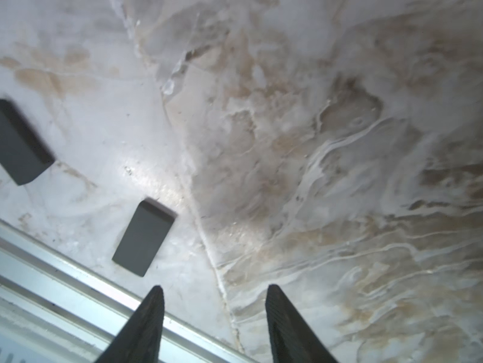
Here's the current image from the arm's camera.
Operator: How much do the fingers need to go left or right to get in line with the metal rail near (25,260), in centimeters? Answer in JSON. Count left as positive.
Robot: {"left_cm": 14.5}
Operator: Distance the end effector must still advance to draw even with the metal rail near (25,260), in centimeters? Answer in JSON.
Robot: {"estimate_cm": 4.8}
